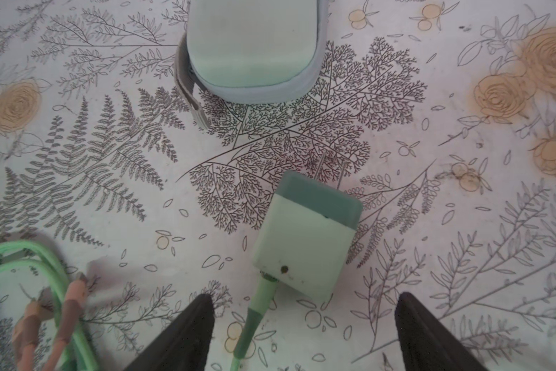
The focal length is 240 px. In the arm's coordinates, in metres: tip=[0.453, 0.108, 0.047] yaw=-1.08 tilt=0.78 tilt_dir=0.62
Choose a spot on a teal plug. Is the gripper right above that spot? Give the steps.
Teal plug: pixel (307, 231)
Spot straight below the gripper: (310, 294)
Offset right in the picture ≈ 0.002 m
Offset up in the picture ≈ 0.027 m
Picture right, in the arm's axes = (cos(yaw), sin(yaw)) = (cos(-1.08), sin(-1.08)) = (0.471, -0.882)
Picture up, in the arm's axes = (-sin(yaw), cos(yaw)) = (0.882, 0.471)
Move = offset right · picture right + offset up · picture up = 0.002 · (0.471, -0.882) + 0.027 · (0.882, 0.471) = (0.025, 0.011) m
Goal = tip + move = (0.453, 0.108) + (0.025, 0.011) = (0.478, 0.119) m
Length of the move = √(0.025² + 0.011²) = 0.027 m
Lined up (within 0.02 m)? 0.027 ≥ 0.02, so no
